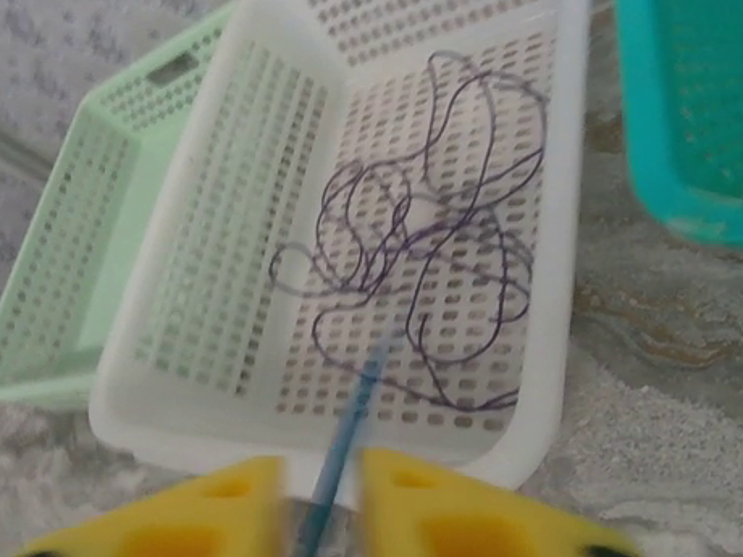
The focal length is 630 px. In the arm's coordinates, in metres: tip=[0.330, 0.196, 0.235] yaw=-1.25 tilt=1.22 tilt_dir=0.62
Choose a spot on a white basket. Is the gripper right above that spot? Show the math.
White basket: at (201, 262)
Going straight down, the gripper lands: below the image
Offset right in the image ~ -0.199 m
Offset up in the image ~ 0.214 m
Image right, in the arm's axes = (cos(yaw), sin(yaw)) = (cos(-1.25), sin(-1.25)) = (0.315, -0.949)
Image up, in the arm's axes = (-sin(yaw), cos(yaw)) = (0.949, 0.315)
Move = offset right * image right + offset up * image up = -0.199 * (0.315, -0.949) + 0.214 * (0.949, 0.315) = (0.140, 0.256) m
Goal = tip + move = (0.330, 0.196) + (0.140, 0.256) = (0.470, 0.452) m
Length of the move = sqrt(0.140**2 + 0.256**2) = 0.292 m
Lined up (within 0.02 m)? 0.292 >= 0.02, so no
